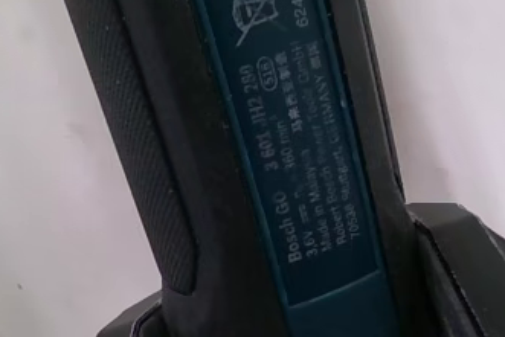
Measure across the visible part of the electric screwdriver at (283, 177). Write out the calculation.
True size ≈ 3.1 cm
Edge pixels: (144, 222), (391, 144)
Size in pixels = √((391 − 144)² + (222 − 144)²) = 259 px
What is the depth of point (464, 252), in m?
0.073
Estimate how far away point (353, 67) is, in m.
0.066
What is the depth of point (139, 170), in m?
0.068
